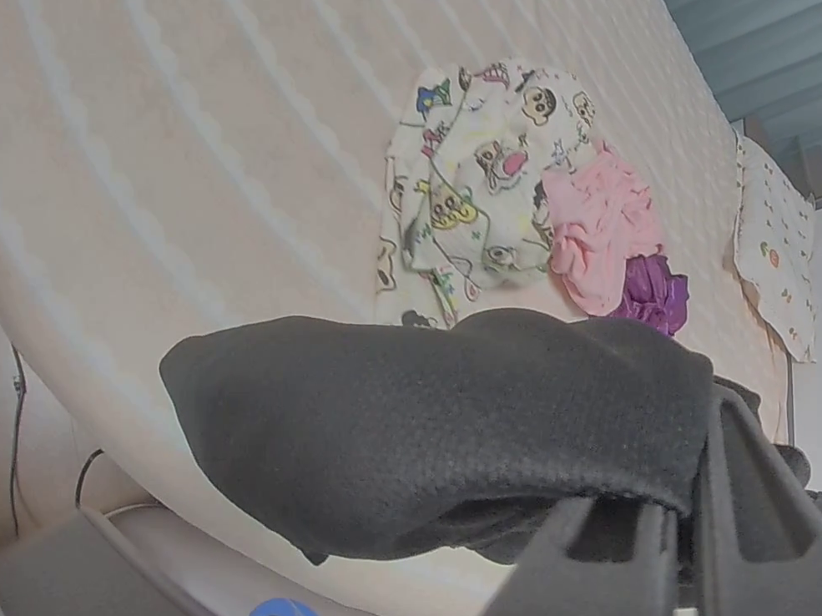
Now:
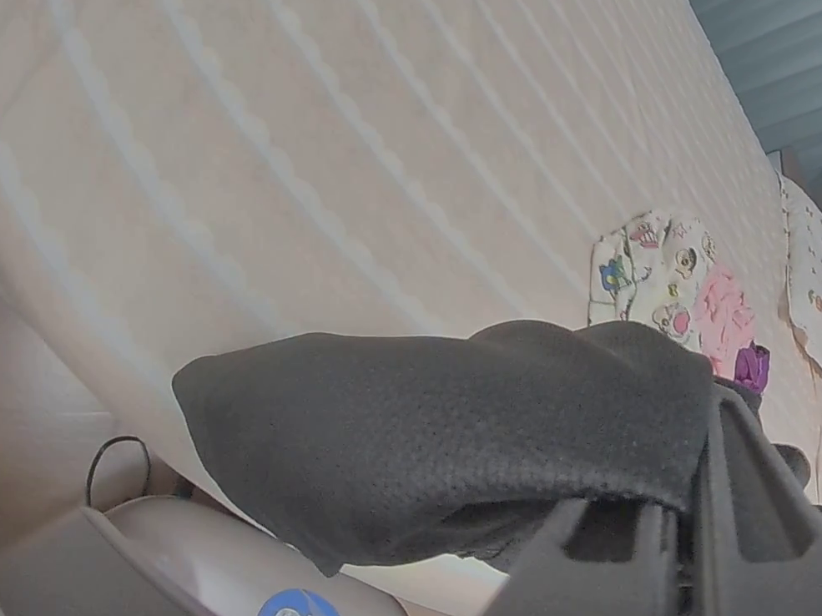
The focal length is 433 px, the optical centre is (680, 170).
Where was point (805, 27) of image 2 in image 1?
out of view
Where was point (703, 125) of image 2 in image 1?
[631, 42]
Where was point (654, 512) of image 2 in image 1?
on the gripper
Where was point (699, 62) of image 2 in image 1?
out of view
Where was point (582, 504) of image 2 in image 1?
on the gripper
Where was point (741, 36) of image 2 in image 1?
out of view
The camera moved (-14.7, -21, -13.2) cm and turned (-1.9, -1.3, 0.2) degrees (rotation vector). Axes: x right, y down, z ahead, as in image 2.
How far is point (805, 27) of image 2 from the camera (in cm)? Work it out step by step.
In image 1: out of view, so can't triangulate
Depth by eye ≈ 168.0 cm
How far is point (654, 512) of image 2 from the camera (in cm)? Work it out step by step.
In image 1: it moves with the camera, so can't triangulate
Depth by eye ≈ 5.9 cm
